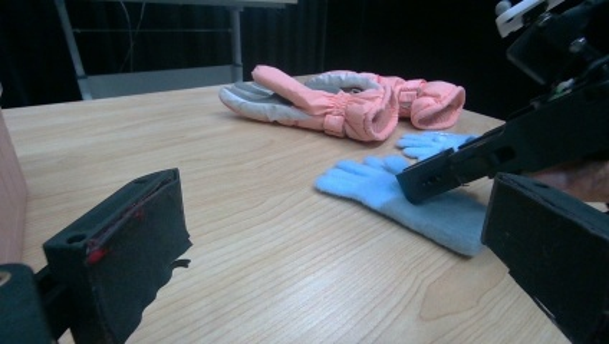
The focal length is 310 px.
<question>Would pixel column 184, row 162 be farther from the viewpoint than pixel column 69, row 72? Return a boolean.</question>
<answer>false</answer>
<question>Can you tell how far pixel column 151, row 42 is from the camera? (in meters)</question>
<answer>about 1.593 m</answer>
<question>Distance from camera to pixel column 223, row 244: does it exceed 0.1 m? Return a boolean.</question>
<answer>true</answer>
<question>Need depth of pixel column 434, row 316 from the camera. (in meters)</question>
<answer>about 0.154 m</answer>
